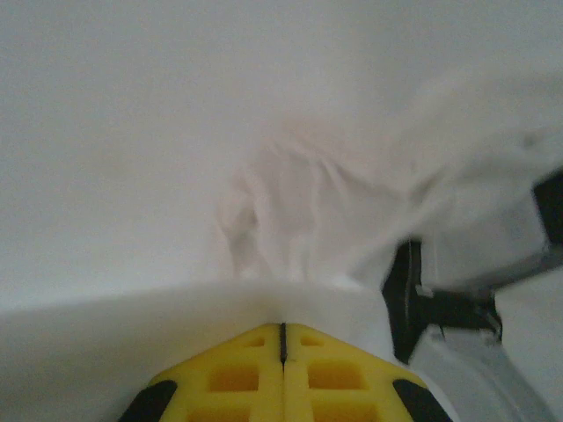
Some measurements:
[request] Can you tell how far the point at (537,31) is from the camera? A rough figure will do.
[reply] Looks like 0.20 m.
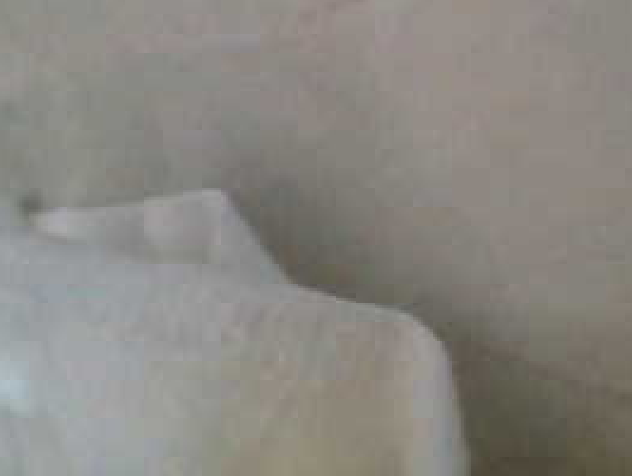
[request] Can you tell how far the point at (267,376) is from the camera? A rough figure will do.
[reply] Looks like 0.11 m.
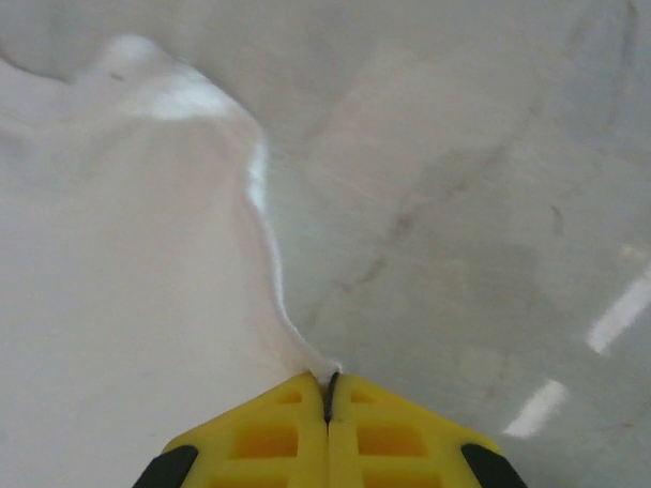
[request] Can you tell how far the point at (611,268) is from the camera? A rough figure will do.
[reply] Looks like 0.13 m.
